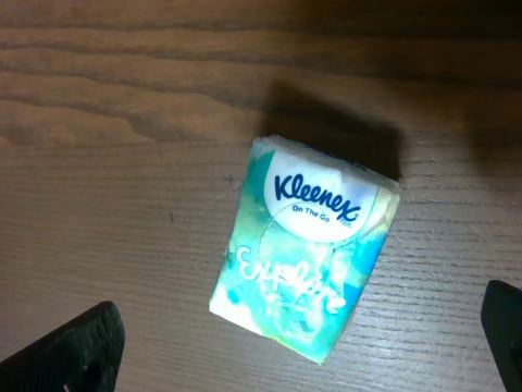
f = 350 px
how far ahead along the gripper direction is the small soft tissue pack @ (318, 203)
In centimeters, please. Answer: 2.9 cm from the fingertips.
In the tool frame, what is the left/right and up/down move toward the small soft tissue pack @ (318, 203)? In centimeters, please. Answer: It's 0.8 cm right and 2.2 cm up.
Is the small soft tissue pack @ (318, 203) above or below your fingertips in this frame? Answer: The small soft tissue pack @ (318, 203) appears above the fingertips in the frame.
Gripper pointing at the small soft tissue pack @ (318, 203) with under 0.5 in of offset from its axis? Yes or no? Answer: No.
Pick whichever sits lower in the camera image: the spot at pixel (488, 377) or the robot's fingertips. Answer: The spot at pixel (488, 377) is lower in the camera image.
